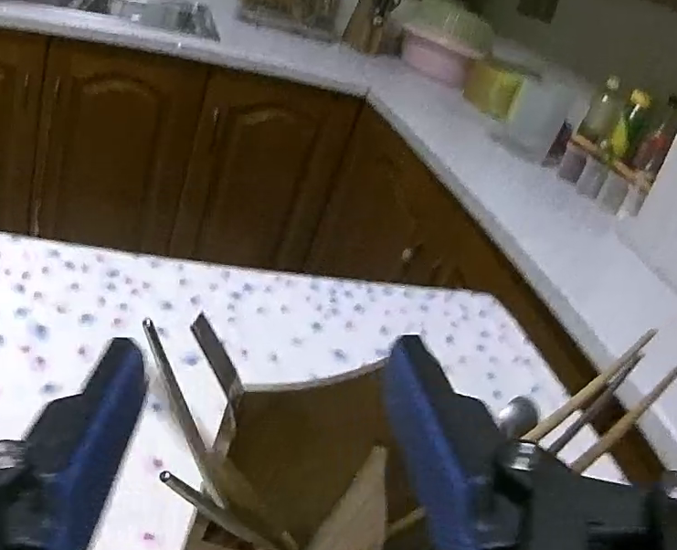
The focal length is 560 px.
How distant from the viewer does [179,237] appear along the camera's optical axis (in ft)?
4.308

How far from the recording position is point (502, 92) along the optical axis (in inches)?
44.02

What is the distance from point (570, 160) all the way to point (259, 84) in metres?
0.674

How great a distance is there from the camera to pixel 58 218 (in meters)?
1.187

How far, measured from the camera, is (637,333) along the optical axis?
633mm

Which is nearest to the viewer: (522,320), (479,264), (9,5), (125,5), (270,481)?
(270,481)

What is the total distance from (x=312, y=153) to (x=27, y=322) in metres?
0.958

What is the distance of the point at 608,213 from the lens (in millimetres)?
1007

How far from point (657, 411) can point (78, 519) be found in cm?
57.7

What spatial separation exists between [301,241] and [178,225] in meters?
0.312

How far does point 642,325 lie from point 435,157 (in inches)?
17.84

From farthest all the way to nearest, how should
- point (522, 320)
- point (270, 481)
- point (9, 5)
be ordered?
point (9, 5)
point (522, 320)
point (270, 481)

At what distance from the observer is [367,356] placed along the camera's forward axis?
0.519 meters

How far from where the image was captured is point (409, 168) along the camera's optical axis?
103.0 centimetres

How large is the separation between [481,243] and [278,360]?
44.4 cm

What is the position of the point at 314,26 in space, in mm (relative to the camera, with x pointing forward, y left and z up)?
(1462, 55, 685)

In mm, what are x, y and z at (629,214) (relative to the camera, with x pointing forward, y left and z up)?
(931, -536, 94)

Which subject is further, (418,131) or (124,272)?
(418,131)

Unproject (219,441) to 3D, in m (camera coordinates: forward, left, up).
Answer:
(0.229, 0.048, -0.072)

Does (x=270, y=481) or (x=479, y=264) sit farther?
(x=479, y=264)

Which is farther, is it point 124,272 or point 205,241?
point 205,241

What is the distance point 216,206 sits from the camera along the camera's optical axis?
129.1 cm

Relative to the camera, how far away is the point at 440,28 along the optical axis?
151.4 centimetres
